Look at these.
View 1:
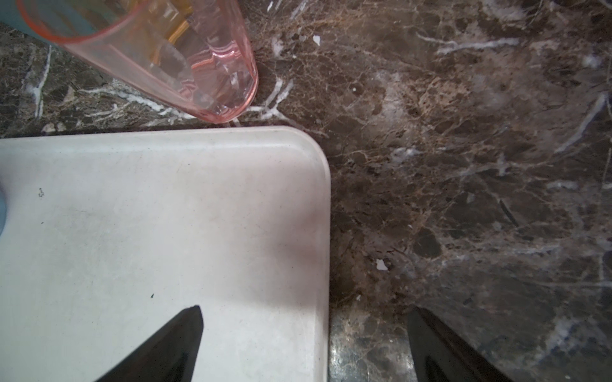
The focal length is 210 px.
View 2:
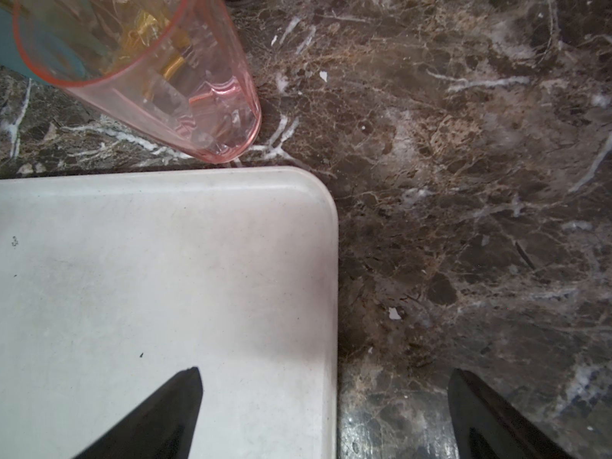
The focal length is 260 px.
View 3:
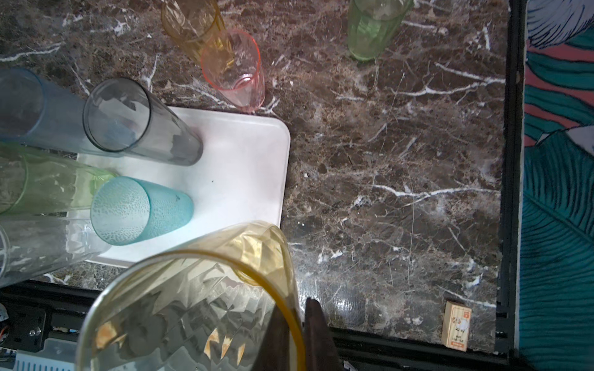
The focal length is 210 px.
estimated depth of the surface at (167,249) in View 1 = 16.1 centimeters
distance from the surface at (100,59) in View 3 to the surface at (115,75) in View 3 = 4.5 centimeters
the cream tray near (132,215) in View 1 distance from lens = 16.9 centimeters
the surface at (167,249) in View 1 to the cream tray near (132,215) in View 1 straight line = 4.1 centimeters
